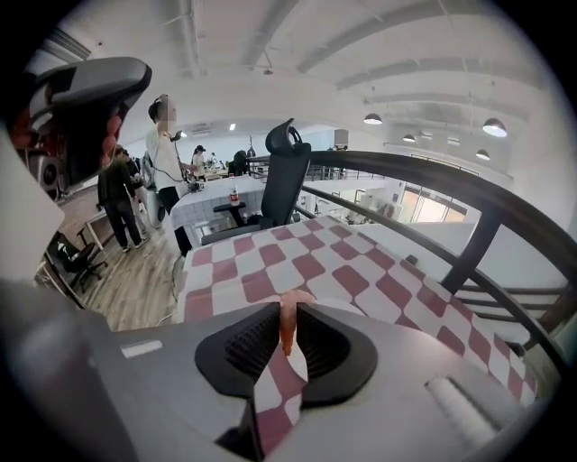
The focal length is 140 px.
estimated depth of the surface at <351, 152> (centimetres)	47.7
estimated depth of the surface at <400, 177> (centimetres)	33.7
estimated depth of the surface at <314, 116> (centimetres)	331.5
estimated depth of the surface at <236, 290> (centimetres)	27.8
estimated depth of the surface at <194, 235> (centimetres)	98.9
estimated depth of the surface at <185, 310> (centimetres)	22.1
